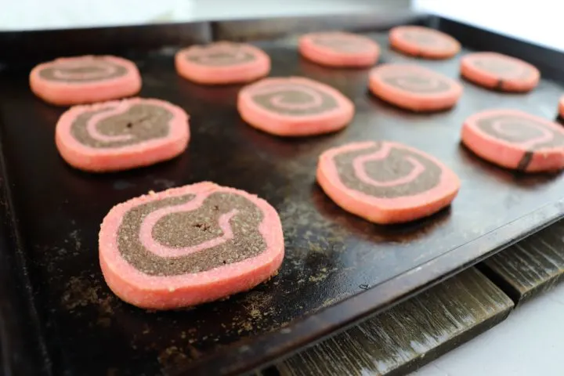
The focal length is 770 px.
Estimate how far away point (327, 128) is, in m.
0.340
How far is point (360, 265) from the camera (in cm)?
26.0
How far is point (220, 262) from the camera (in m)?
0.247
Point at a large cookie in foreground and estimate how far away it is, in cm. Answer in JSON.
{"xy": [189, 246], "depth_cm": 25.3}
